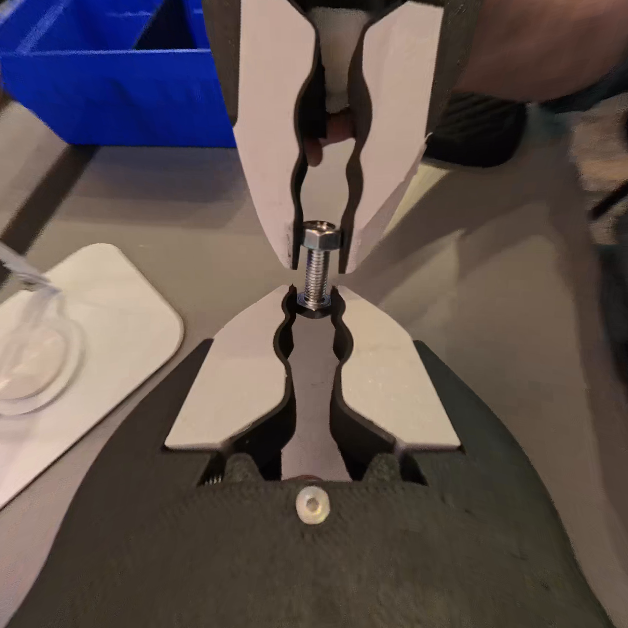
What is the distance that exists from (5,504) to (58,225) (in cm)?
27.1

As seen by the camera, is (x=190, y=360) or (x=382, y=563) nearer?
(x=382, y=563)

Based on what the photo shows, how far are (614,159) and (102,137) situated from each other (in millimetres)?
1896

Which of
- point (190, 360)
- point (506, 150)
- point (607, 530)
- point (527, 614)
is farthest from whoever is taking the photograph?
point (506, 150)

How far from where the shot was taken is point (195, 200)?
0.31 metres

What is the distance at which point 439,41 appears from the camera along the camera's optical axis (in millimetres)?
94

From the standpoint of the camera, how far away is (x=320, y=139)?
153 millimetres

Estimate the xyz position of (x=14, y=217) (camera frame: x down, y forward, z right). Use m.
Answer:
(-0.112, 0.322, -0.348)

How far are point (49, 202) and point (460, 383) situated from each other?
1.504 ft

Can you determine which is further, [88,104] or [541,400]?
[88,104]

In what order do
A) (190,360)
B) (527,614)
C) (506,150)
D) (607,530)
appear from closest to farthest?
(527,614)
(190,360)
(607,530)
(506,150)

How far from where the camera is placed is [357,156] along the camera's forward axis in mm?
102

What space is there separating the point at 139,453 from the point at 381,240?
26.2 centimetres

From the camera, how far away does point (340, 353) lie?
4.16 inches

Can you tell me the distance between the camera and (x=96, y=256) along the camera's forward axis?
28.8 cm

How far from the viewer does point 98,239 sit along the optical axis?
0.30 meters

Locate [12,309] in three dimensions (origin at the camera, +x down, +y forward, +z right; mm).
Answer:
(-4, 269, -292)

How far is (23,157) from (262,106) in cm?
46.7

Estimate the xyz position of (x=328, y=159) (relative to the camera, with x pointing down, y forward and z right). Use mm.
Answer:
(-182, 323, 18)

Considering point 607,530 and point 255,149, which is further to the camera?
point 607,530

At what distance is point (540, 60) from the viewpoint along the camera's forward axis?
0.21 meters

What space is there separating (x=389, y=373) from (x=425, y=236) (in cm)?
23.4

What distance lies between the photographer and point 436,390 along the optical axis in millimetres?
75
